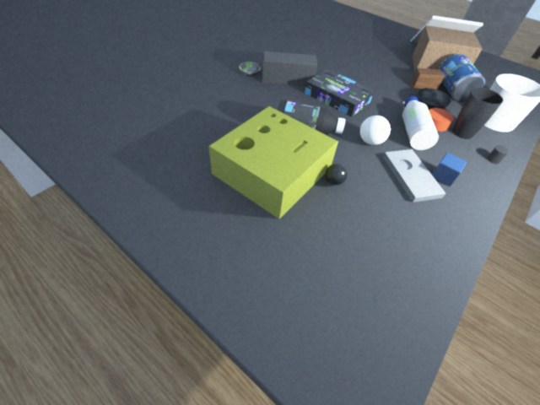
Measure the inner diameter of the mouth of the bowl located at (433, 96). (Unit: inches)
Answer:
3.1 in.
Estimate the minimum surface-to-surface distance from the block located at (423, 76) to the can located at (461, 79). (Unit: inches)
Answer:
0.4 in.
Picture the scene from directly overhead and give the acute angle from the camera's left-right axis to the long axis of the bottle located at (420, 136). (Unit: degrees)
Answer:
84°.
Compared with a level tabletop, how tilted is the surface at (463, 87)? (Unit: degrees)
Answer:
90°.
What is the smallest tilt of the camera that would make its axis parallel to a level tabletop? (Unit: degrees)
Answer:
50°.
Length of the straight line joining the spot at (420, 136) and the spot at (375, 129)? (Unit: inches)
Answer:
3.9 in.
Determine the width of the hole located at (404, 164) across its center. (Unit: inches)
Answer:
1.2 in.
